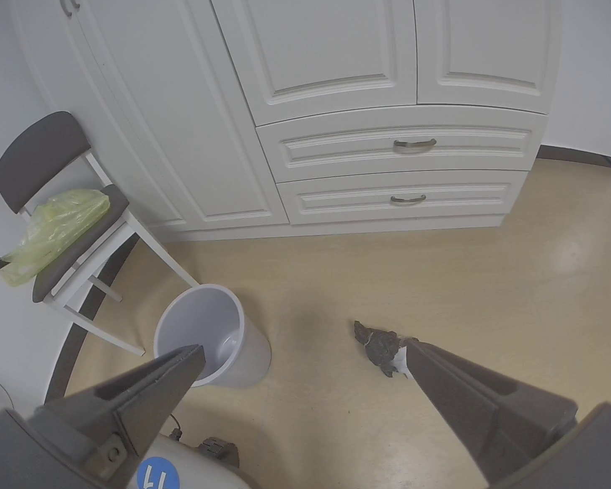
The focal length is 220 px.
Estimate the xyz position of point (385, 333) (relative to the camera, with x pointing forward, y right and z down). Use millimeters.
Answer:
(456, 182, 202)

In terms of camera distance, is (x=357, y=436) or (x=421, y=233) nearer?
(x=357, y=436)

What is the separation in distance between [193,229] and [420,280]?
0.900 meters

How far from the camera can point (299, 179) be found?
619 millimetres

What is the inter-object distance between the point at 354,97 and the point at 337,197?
299 millimetres

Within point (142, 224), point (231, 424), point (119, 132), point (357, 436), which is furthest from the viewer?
point (142, 224)

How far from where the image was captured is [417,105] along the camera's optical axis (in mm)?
410

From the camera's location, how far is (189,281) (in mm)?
708

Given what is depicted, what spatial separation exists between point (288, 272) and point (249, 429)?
0.494 metres

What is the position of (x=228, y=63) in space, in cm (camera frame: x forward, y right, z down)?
(37.8, -17.2, -40.5)

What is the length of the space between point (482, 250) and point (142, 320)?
1.308 metres

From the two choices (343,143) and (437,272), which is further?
(437,272)

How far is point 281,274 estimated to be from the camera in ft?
2.451

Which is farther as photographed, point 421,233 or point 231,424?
point 421,233

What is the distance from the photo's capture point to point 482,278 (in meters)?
0.564

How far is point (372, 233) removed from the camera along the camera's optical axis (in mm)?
775

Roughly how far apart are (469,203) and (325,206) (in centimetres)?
47.7

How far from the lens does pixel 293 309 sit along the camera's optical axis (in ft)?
2.131

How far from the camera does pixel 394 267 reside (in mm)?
669

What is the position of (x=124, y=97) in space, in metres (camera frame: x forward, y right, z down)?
(0.422, -0.519, -0.421)

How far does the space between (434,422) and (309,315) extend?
0.437 m

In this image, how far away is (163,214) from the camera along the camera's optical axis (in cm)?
81.8

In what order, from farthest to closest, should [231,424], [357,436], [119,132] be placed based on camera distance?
[119,132]
[231,424]
[357,436]
